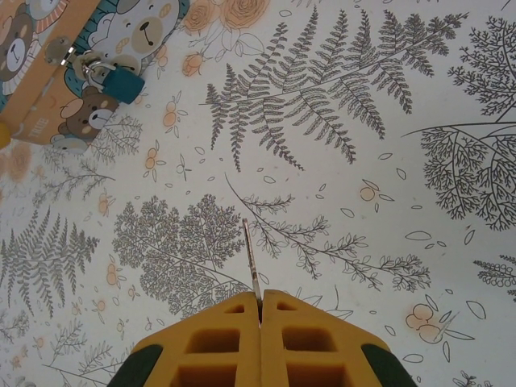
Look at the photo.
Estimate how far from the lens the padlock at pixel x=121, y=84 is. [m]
0.248 m

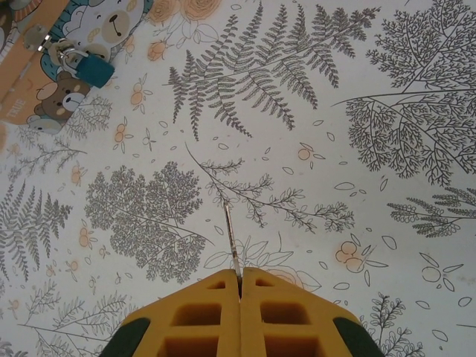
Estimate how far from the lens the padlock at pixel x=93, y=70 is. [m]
0.258 m

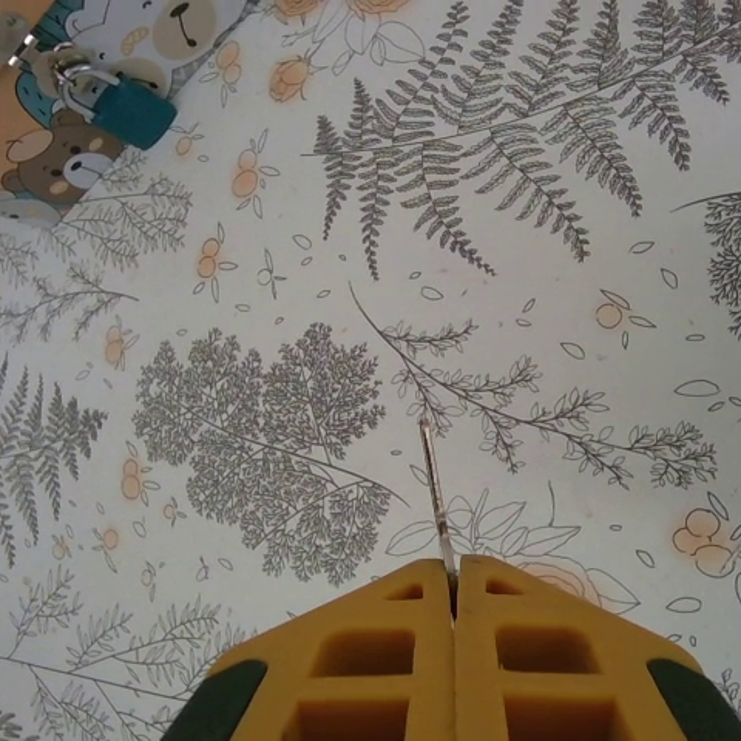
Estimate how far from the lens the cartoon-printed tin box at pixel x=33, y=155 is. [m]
0.258 m

